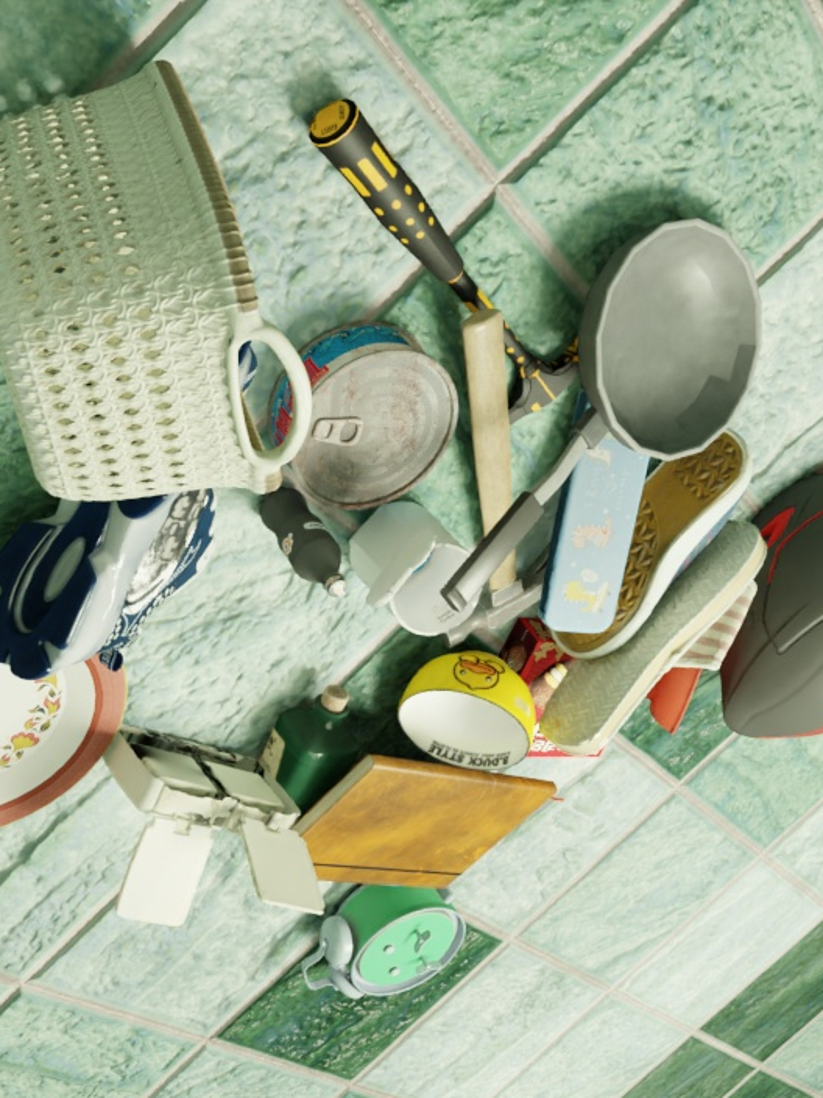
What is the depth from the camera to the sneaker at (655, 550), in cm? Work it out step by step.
Opposite edges: (738, 437), (564, 651)
True size parallel to the image plane ≈ 23.9 cm
Size in pixels = sqrt((738 - 564)^2 + (651 - 437)^2) = 276 px
Focal length ≈ 1430 px
Distance from the camera = focal length * true size / size in pixels = 1430 * 23.9 / 276 = 123.8 cm
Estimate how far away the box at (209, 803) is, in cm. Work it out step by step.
Opposite edges: (117, 901), (323, 901)
True size parallel to the image plane ≈ 15.9 cm
Size in pixels = 323 - 117 = 206 px
Distance from the camera = focal length * true size / size in pixels = 1430 * 15.9 / 206 = 110.4 cm
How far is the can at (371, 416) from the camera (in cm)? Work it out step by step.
Opposite edges: (421, 348), (292, 482)
True size parallel to the image plane ≈ 13.2 cm
Size in pixels = sqrt((421 - 292)^2 + (482 - 348)^2) = 186 px
Distance from the camera = focal length * true size / size in pixels = 1430 * 13.2 / 186 = 101.5 cm
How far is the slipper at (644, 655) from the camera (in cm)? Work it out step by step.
Opposite edges: (754, 526), (552, 742)
True size parallel to the image plane ≈ 25.7 cm
Size in pixels = sqrt((754 - 552)^2 + (742 - 526)^2) = 296 px
Distance from the camera = focal length * true size / size in pixels = 1430 * 25.7 / 296 = 124.2 cm
